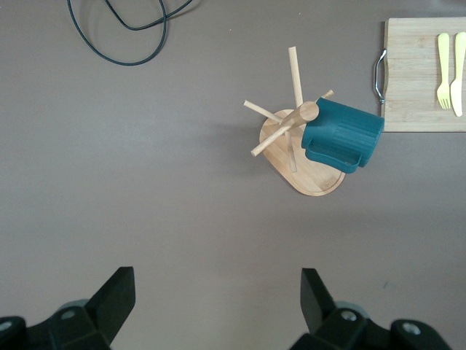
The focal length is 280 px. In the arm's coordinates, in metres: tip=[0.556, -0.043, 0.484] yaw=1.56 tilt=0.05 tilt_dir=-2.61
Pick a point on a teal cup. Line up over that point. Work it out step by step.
Teal cup: at (342, 135)
Where the gripper would land: (236, 194)
Offset right in the picture ≈ 0.149 m
Offset up in the picture ≈ 0.106 m
Picture right, in the arm's axes = (cos(yaw), sin(yaw)) = (cos(1.56), sin(1.56)) = (0.011, 1.000)
Picture up, in the arm's axes = (-sin(yaw), cos(yaw)) = (-1.000, 0.011)
Move = offset right × picture right + offset up × picture up = 0.149 × (0.011, 1.000) + 0.106 × (-1.000, 0.011) = (-0.104, 0.150) m
Target = tip + move = (0.556, -0.043) + (-0.104, 0.150) = (0.452, 0.107) m
Distance to move = √((-0.104)² + 0.150²) = 0.183 m
Already lined up (within 0.02 m)? 0.183 ≥ 0.02, so no
